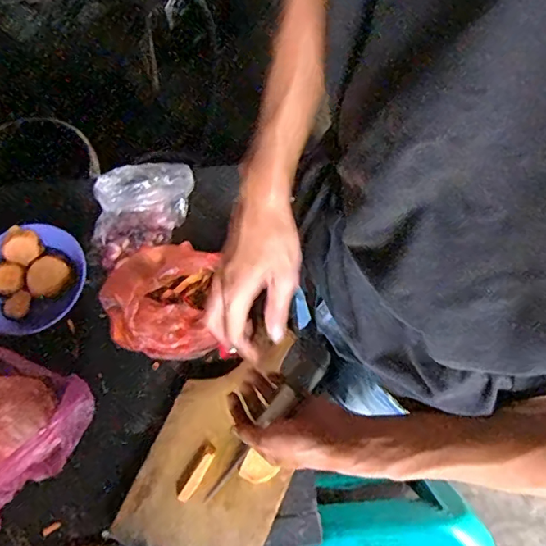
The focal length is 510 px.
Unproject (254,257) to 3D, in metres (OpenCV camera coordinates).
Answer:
(-0.016, -0.015, 0.440)

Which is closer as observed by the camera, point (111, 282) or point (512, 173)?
point (512, 173)

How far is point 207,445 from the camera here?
0.634m

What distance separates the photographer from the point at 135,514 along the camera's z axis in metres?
0.618

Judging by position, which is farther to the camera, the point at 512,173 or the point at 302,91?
the point at 302,91

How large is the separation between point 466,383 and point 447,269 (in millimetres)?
129

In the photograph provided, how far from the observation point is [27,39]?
109.3 cm

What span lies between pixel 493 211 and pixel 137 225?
532mm

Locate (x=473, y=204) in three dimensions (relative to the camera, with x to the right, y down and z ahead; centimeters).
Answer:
(11.0, -3.8, 27.7)

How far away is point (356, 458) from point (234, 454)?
0.215 meters

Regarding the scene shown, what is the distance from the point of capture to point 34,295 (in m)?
0.694

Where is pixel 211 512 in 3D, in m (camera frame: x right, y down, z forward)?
(-0.071, 0.275, 0.616)

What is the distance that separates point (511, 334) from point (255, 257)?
0.216 metres

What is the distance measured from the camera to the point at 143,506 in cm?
62.0

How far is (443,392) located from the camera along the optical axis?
0.403 meters

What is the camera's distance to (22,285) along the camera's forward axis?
703mm

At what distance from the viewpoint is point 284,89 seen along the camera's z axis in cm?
41.2

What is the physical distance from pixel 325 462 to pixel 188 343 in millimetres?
224

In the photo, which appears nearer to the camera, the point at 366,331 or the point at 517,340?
the point at 517,340

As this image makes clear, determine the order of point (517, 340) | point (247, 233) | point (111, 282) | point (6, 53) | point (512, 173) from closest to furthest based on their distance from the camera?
point (512, 173) → point (517, 340) → point (247, 233) → point (111, 282) → point (6, 53)

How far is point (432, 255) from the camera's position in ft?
1.017

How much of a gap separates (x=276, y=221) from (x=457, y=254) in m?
0.170

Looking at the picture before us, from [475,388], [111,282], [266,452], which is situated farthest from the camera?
[111,282]
